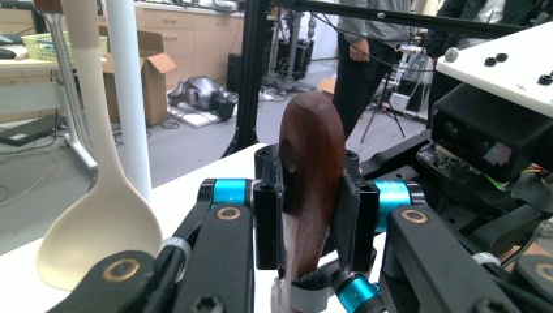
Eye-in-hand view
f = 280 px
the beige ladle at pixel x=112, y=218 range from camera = 8.7 inches.
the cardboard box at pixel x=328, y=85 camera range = 110.4 inches.
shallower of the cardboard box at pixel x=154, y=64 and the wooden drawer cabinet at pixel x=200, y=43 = The cardboard box.
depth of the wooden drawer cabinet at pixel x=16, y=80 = 62.3 inches.
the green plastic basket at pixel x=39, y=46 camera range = 44.8 inches.
